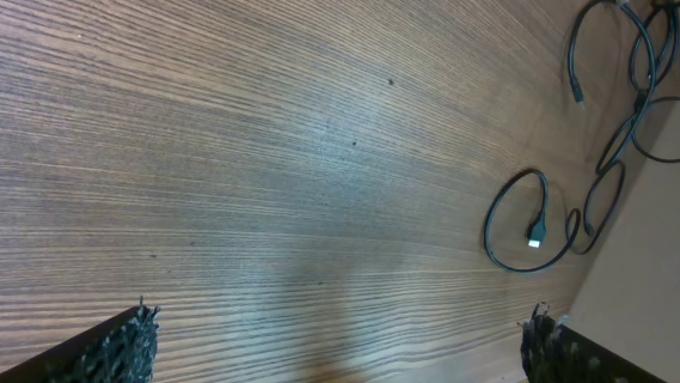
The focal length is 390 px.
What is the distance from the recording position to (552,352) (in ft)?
0.274

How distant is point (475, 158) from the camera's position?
1.333ft

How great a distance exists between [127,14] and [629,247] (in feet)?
2.964

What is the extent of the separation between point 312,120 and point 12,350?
22.2cm

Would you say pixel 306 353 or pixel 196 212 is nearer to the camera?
pixel 196 212

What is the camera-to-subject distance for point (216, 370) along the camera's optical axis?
30.9cm

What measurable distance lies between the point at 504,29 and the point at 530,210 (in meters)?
0.267

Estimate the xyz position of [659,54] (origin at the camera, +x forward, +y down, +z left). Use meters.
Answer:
(0.583, -0.210, -0.490)

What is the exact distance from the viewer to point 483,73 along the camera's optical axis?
36.2 centimetres

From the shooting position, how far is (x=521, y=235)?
0.541 m

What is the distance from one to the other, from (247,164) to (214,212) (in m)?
0.038

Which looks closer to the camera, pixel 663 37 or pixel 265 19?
pixel 265 19

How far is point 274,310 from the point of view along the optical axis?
0.320m

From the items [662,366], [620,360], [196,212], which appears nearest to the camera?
[620,360]

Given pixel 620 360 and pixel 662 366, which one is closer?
pixel 620 360

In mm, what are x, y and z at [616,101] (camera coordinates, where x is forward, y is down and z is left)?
(557, -132, -404)

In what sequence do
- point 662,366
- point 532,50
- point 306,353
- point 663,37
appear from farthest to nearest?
point 662,366, point 663,37, point 532,50, point 306,353

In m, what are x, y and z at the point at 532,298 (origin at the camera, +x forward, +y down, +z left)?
(0.660, 0.185, -0.332)

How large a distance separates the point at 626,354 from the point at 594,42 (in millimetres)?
625

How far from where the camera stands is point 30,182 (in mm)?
193

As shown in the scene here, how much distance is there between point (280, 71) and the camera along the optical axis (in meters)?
0.247

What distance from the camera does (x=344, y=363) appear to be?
40.7 cm

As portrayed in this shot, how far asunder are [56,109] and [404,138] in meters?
0.241
